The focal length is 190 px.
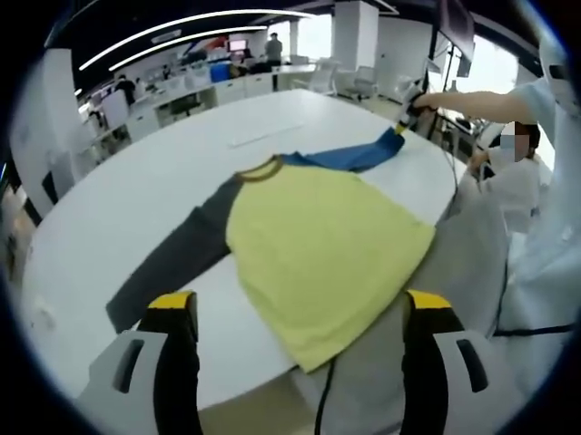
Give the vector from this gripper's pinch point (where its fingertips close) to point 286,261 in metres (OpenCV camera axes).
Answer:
(-0.017, 0.031, 0.187)

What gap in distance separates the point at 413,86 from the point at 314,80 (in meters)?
2.180

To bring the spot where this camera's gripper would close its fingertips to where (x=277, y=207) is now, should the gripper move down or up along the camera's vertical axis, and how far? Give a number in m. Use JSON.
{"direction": "up", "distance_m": 0.062}

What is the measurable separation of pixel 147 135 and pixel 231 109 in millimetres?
1615

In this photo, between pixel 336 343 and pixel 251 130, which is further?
pixel 251 130

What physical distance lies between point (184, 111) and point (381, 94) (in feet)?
15.254

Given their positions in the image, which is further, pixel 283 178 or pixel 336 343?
pixel 283 178

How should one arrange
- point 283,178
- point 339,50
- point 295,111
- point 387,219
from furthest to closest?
1. point 339,50
2. point 295,111
3. point 283,178
4. point 387,219

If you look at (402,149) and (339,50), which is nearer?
(402,149)

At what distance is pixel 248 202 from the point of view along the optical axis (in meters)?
0.404

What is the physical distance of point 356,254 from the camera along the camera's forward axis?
1.051 ft

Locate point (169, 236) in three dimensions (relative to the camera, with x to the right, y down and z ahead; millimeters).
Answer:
(-272, 52, 339)

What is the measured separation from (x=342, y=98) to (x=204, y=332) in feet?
13.836

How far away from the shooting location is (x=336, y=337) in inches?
8.84

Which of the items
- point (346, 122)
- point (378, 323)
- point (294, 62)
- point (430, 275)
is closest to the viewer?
point (378, 323)

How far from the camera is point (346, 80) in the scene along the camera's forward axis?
310.9 centimetres

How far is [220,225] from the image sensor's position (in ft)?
1.186

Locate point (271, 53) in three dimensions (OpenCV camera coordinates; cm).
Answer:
(-62.8, -377.7, 340.3)

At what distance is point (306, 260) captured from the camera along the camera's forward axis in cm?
31.4

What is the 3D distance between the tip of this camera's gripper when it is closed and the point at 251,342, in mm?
176

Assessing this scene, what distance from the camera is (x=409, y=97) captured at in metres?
0.424

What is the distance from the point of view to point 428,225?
35.9 centimetres

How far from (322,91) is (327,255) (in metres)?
2.530

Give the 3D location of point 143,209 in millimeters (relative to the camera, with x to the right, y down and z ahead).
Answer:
(-413, -7, 394)

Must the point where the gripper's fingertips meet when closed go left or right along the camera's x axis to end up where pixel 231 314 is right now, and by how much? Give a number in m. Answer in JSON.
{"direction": "left", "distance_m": 0.097}

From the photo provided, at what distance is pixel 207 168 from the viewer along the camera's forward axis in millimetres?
505

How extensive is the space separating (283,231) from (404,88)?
0.534 m
